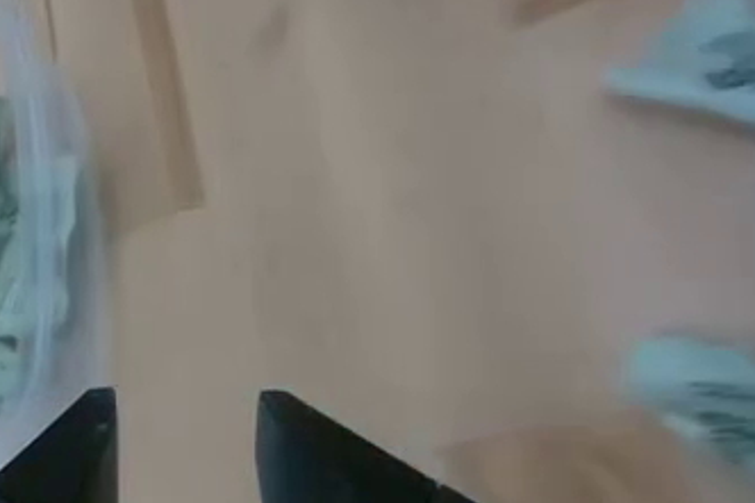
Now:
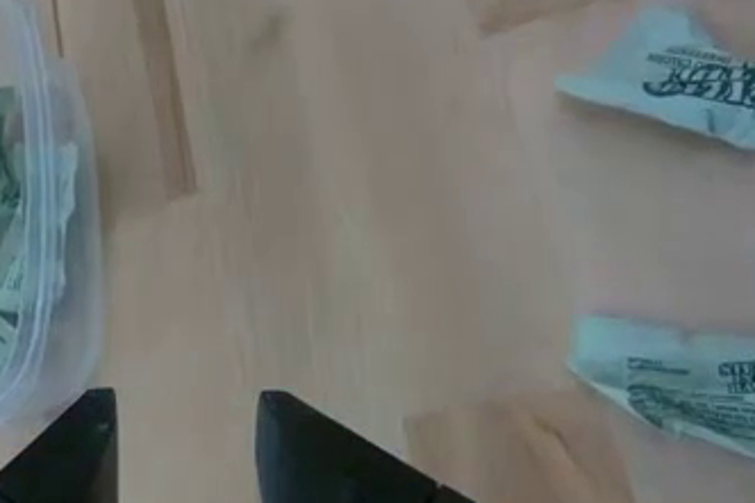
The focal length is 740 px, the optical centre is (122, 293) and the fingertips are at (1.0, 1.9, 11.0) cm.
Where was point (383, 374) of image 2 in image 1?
[412, 399]
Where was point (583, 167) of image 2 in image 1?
[636, 169]
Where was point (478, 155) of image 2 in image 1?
[517, 158]
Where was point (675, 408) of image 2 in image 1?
[753, 439]
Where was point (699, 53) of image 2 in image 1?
out of view
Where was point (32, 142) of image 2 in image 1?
[28, 157]
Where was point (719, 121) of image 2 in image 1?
out of view
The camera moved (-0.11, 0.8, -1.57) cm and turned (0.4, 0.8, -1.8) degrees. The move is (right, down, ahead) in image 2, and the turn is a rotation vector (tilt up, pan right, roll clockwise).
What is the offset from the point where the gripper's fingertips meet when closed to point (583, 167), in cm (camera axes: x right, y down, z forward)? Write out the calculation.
In image 1: (636, 169)
Lens distortion: small
With the camera's turn undone = (636, 169) rotated by (-0.4, -0.8, 1.8) degrees = (624, 191)
Disparity in x = 624 - 583 = 41 px
Pixels from centre = 624 - 122 = 502 px
Depth = (focal length · move right - pixels from centre · move ahead) / disparity = (740 · (-0.11) - 502 · (-1.57)) / 41 = (-81.4 - (-788.14)) / 41 = 706.74 / 41 = 17.2 cm
Right of the camera = (x - centre x) · depth / focal length = (583 - 122) · 17.2 / 740 = 10.7 cm
Down from the camera = (y - centre y) · depth / focal length = (167 - 293) · 17.2 / 740 = -2.9 cm
From the fingertips = (right, down, depth) - fingertips = (10.7, -2.9, 17.2) - (1.0, 1.9, 11.0) = (9.7, -4.8, 6.2) cm
Between the fingers? no
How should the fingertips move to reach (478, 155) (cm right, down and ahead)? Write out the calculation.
In image 1: (517, 158)
Lens distortion: small
With the camera's turn undone = (517, 158) rotated by (-0.4, -0.8, 1.8) degrees = (507, 176)
Disparity in x = 507 - 478 = 29 px
Pixels from centre = 507 - 122 = 385 px
Depth = (focal length · move right - pixels from centre · move ahead) / disparity = (740 · (-0.11) - 385 · (-1.57)) / 29 = (-81.4 - (-604.45)) / 29 = 523.05 / 29 = 18.0 cm
Right of the camera = (x - centre x) · depth / focal length = (478 - 122) · 18.0 / 740 = 8.7 cm
Down from the camera = (y - centre y) · depth / focal length = (155 - 293) · 18.0 / 740 = -3.4 cm
From the fingertips = (right, down, depth) - fingertips = (8.7, -3.4, 18.0) - (1.0, 1.9, 11.0) = (7.7, -5.3, 7.0) cm
Between the fingers? no
